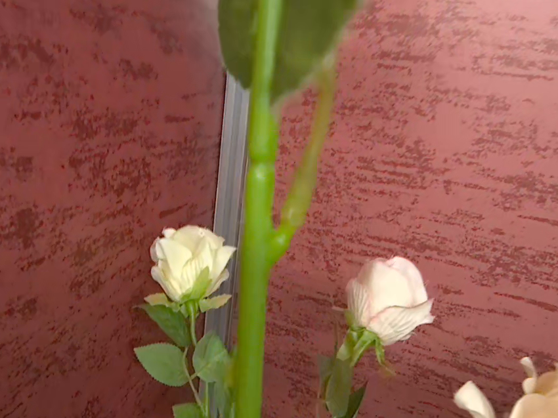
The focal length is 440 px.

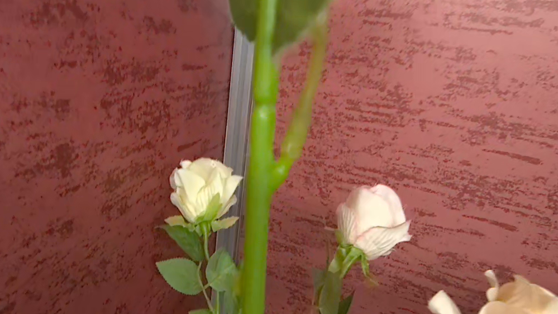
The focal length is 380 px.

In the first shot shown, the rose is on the right.
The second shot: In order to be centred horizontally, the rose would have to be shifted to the left.
